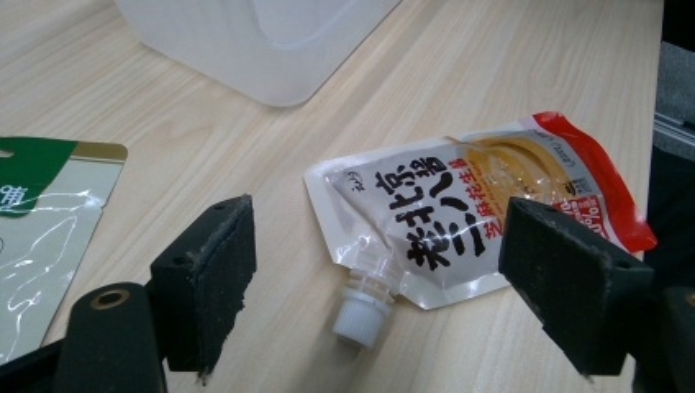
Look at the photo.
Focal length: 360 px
the point at (343, 208) range from camera = 17.2 cm
camera depth of the point at (420, 372) = 14.4 cm
the point at (154, 208) depth estimate = 17.3 cm
estimated 3D distance, the point at (364, 79) to the point at (672, 67) = 171.3 cm
range to the point at (364, 79) = 23.2 cm
nearer item, the point at (672, 67) vs the point at (135, 208) = The point at (135, 208)
